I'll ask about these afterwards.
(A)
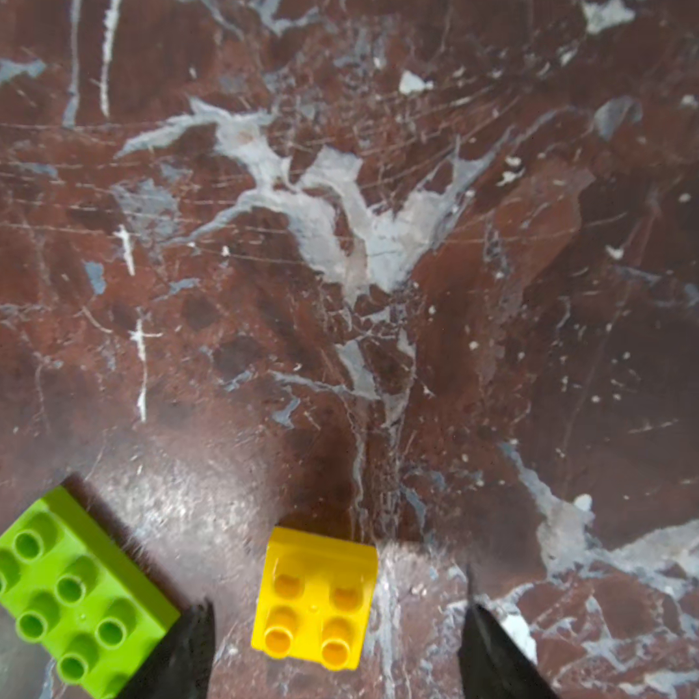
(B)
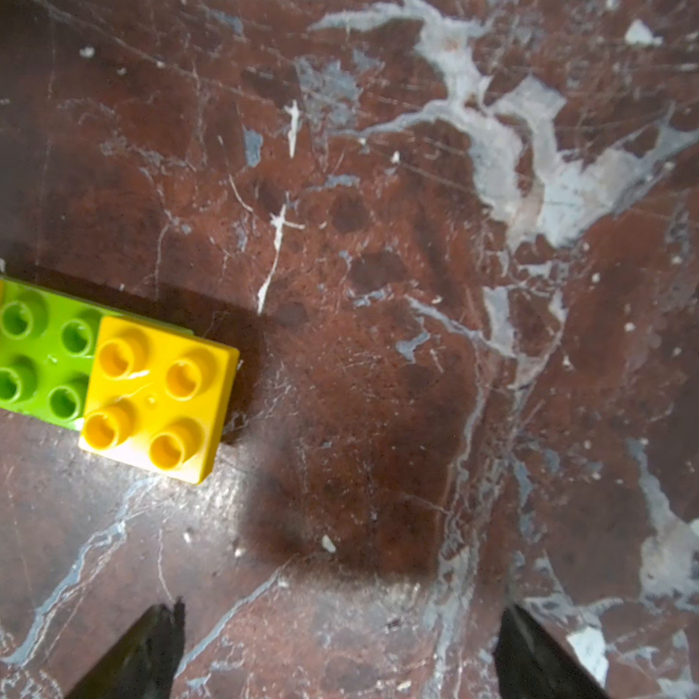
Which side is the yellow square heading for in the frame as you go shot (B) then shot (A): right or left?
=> right
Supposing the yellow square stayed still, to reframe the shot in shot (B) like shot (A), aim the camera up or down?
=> up
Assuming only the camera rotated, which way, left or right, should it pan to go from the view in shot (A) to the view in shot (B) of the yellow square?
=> right
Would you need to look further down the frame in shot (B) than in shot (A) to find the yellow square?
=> no
